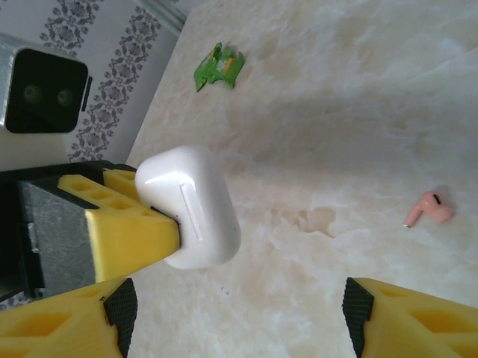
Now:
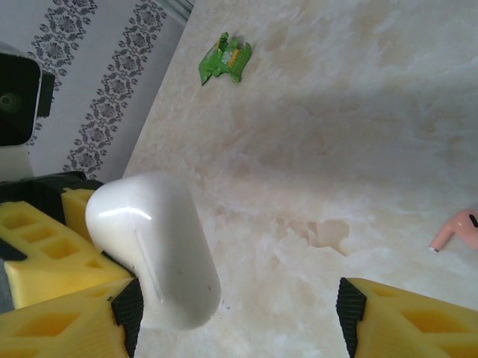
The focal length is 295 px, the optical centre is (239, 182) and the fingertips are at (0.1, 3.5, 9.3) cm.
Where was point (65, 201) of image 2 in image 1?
[106, 178]
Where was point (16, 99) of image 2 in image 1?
[69, 95]
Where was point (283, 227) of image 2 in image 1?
[277, 216]
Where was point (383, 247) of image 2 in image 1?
[365, 228]
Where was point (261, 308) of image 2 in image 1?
[257, 290]
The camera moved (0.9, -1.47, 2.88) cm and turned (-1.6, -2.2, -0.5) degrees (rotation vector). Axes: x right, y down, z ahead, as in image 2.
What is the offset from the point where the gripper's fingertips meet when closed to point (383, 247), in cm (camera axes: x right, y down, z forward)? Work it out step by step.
Match in image 1: (365, 228)
Lens distortion: small
Without the rotation = (365, 228) rotated by (1.6, 2.2, 0.5) degrees = (378, 221)
Shift in y = 221 − 247 = -26 px
Pixels from centre = 221 − 182 = 39 px
Depth = (focal length × move down − pixels from centre × move ahead) ÷ shift = (295 × (-1.47) − 39 × 2.88) ÷ (-26) = (-433.65 − 112.32) ÷ (-26) = -545.97 ÷ (-26) = 21.0 cm
Right of the camera ≈ 10.4 cm
Down from the camera ≈ 4.7 cm
Offset = (right, down, depth) − fingertips = (10.4, 4.7, 21.0) − (0.1, 3.5, 9.3) = (10.3, 1.2, 11.7) cm
Is that point where the fingertips would close? no
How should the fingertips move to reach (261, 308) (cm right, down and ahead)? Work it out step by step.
Match in image 1: (257, 290)
Lens distortion: small
Without the rotation = (257, 290) rotated by (1.6, 2.2, 0.5) degrees = (267, 281)
Shift in y = 281 − 308 = -27 px
Pixels from centre = 281 − 182 = 99 px
Depth = (focal length × move down − pixels from centre × move ahead) ÷ shift = (295 × (-1.47) − 99 × 2.88) ÷ (-27) = (-433.65 − 285.12) ÷ (-27) = -718.77 ÷ (-27) = 26.6 cm
Right of the camera = (x − centre x) × depth ÷ focal length = (261 − 239) × 26.6 ÷ 295 = 2.0 cm
Down from the camera = (y − centre y) × depth ÷ focal length = (308 − 182) × 26.6 ÷ 295 = 11.4 cm
Offset = (right, down, depth) − fingertips = (2.0, 11.4, 26.6) − (0.1, 3.5, 9.3) = (1.9, 7.9, 17.3) cm
Is that point where the fingertips would close? no
